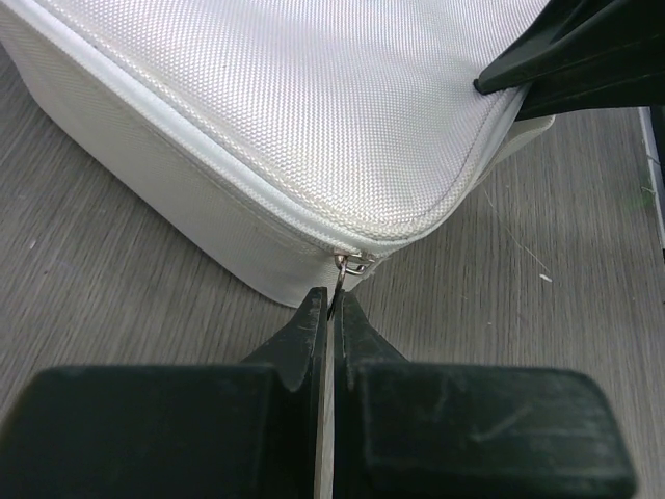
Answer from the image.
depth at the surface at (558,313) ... 24.4cm
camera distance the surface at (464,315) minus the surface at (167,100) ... 10.2cm
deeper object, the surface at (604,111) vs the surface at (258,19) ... the surface at (604,111)
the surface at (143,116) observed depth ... 13.0cm
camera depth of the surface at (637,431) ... 22.6cm
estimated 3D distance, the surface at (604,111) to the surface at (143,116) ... 35.4cm
